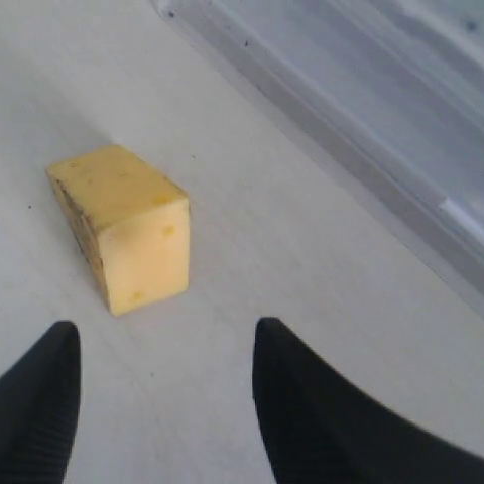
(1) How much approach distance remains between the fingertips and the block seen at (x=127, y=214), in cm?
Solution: 4.4
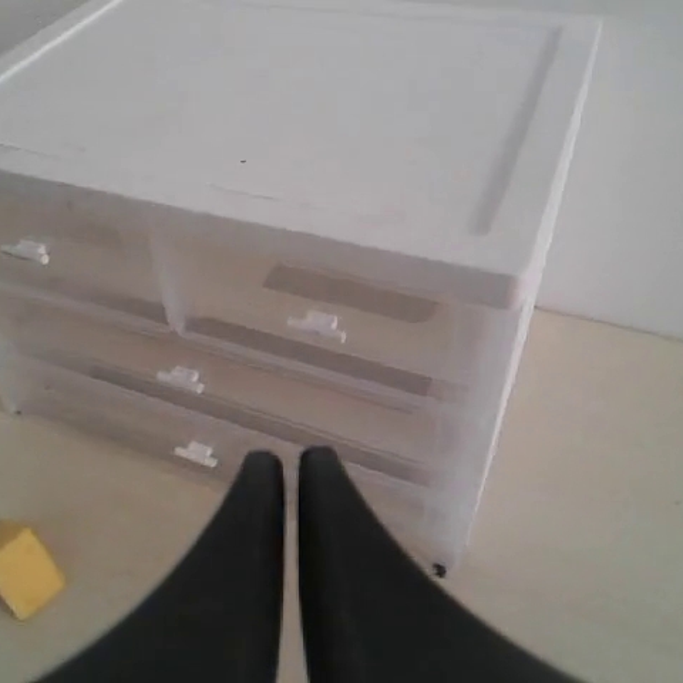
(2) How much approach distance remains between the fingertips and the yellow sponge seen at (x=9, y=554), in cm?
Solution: 23.6
